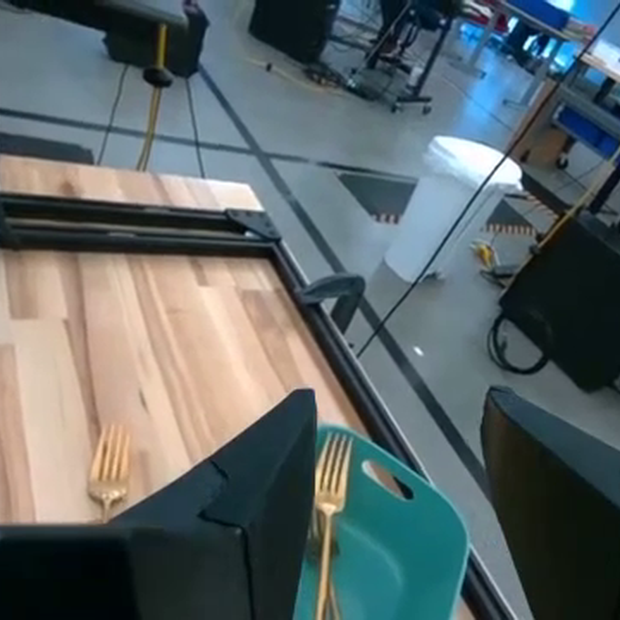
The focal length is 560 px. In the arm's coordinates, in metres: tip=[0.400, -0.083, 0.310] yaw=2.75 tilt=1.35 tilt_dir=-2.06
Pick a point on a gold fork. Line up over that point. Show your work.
Gold fork: pixel (331, 502)
Where the gripper would land: below the image
Error right in the image ~ 0.079 m
Error up in the image ~ 0.186 m
Image right, in the arm's axes = (cos(yaw), sin(yaw)) = (cos(2.75), sin(2.75)) = (-0.924, 0.382)
Image up, in the arm's axes = (-sin(yaw), cos(yaw)) = (-0.382, -0.924)
Move = error right * image right + error up * image up = 0.079 * (-0.924, 0.382) + 0.186 * (-0.382, -0.924) = (-0.144, -0.142) m
Target = tip + move = (0.400, -0.083) + (-0.144, -0.142) = (0.256, -0.225) m
Distance to move = sqrt((-0.144)**2 + (-0.142)**2) = 0.202 m
Already lined up (within 0.02 m)? 0.202 >= 0.02, so no
